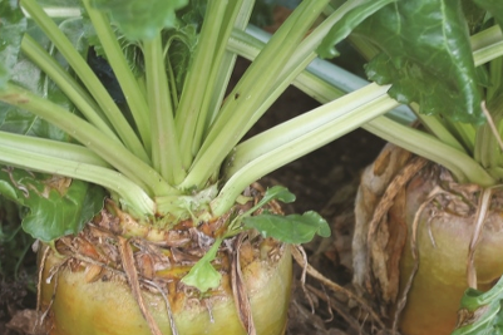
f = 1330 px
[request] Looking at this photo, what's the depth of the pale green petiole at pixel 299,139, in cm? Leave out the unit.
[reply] 64.7
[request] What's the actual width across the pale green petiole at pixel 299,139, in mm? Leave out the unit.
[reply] 18
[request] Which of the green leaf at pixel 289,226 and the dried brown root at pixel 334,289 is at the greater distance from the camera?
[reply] dried brown root
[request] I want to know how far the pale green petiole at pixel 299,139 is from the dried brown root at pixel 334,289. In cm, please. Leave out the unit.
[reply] 12.0
